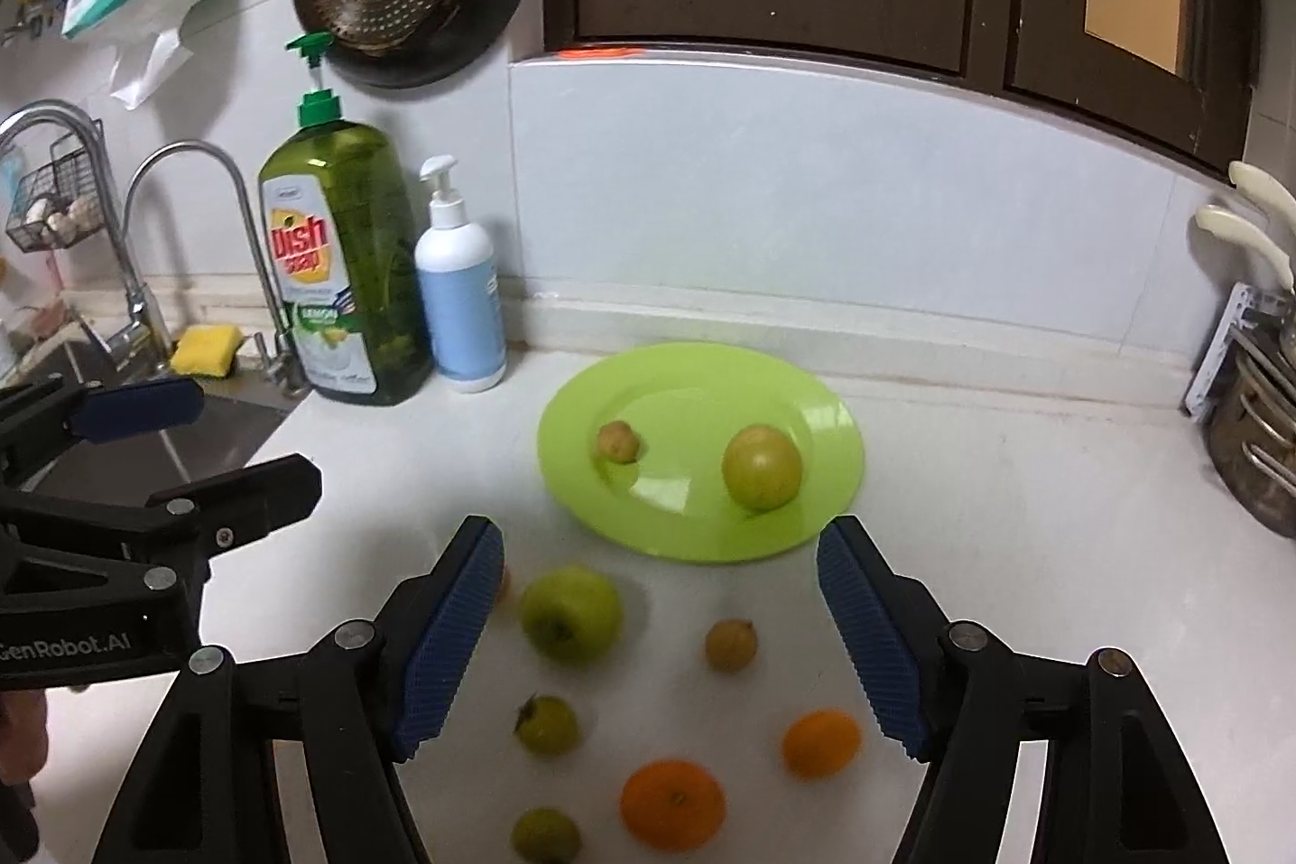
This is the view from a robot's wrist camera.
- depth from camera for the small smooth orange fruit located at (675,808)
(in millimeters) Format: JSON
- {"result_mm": 165}
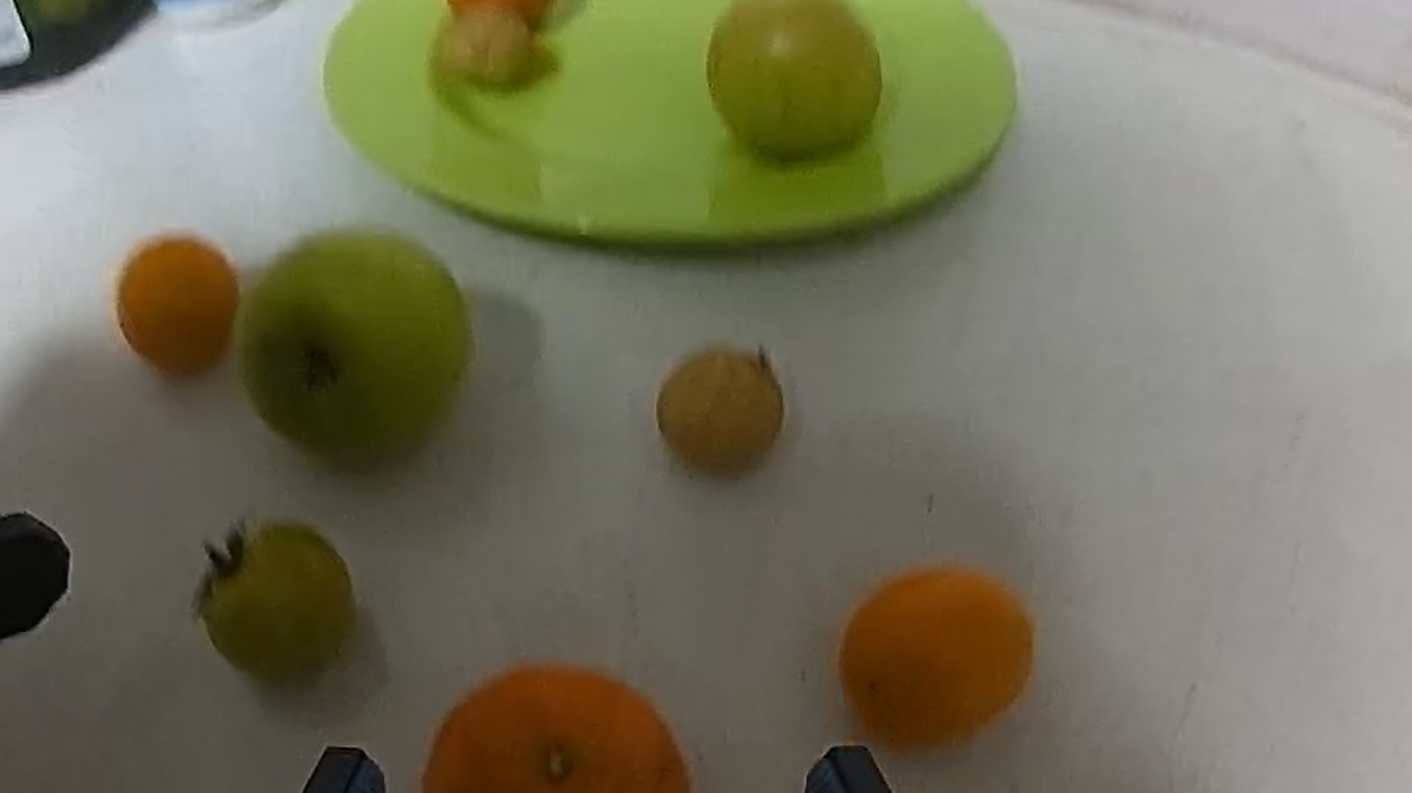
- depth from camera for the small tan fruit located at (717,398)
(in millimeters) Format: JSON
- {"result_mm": 194}
